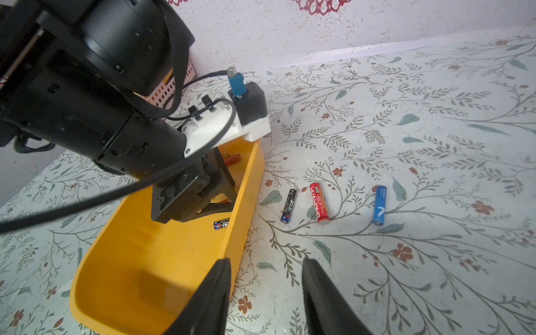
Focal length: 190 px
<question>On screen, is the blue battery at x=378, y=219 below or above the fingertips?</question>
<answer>above</answer>
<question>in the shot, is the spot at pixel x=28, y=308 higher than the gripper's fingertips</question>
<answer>nope</answer>
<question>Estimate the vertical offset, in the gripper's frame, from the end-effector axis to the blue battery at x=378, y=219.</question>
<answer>down: 48 mm</answer>
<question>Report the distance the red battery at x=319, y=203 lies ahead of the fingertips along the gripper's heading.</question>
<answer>116 mm</answer>
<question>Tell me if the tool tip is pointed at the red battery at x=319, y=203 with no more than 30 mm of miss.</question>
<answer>nope</answer>
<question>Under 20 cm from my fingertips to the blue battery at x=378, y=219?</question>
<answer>yep</answer>
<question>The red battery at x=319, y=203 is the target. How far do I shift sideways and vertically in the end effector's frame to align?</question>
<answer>right: 62 mm / down: 49 mm</answer>
